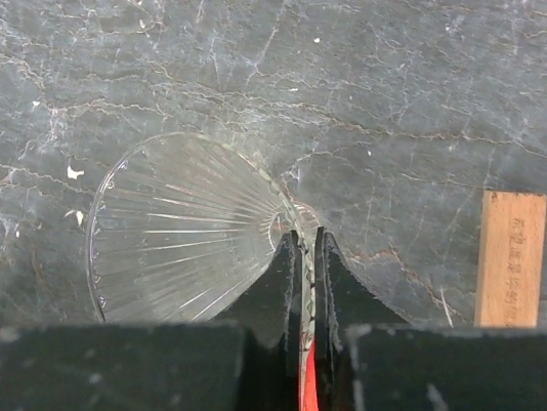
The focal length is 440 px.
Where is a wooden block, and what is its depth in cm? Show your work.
Location: (514, 211)
Endpoints: (479, 258), (541, 263)
Span in pixels = sqrt((541 - 479)**2 + (263 - 258)**2) = 62 px
Real span ~ 2.7 cm
Distance from the camera = focal length * real span / span in pixels = 440 * 2.7 / 62 = 19.2 cm
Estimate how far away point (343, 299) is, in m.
0.088
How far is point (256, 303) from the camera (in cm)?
8.6
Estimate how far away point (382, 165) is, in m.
0.221
